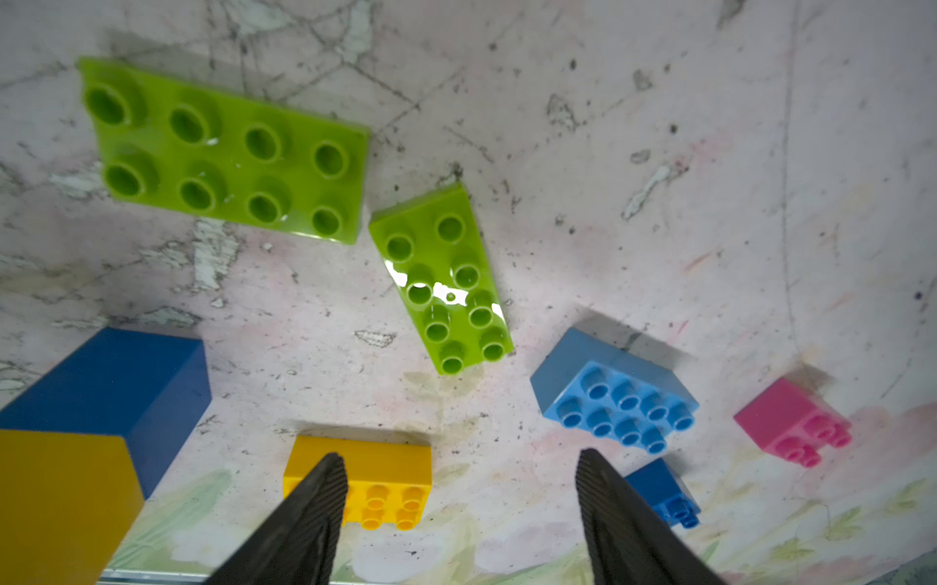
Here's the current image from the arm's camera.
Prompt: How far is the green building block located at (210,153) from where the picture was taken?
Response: 8.4 centimetres.

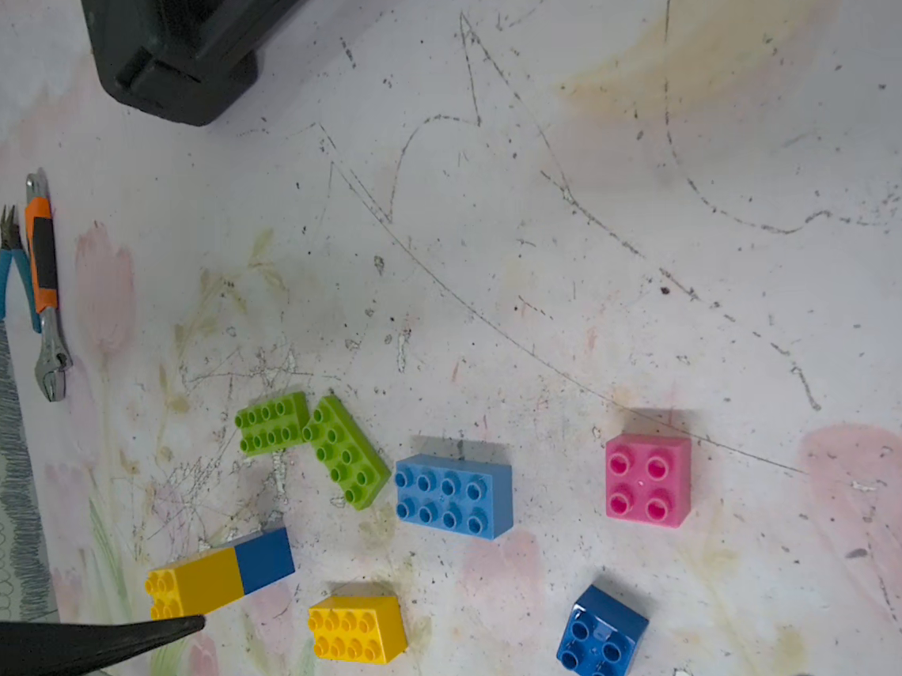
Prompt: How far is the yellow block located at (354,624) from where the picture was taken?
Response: 32.9 centimetres.

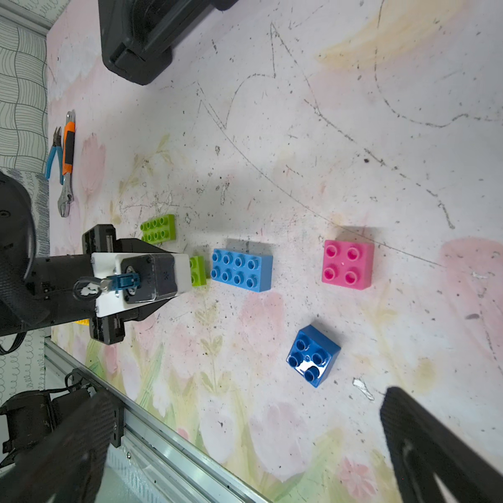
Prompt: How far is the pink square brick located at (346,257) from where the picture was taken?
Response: 20.5 centimetres.

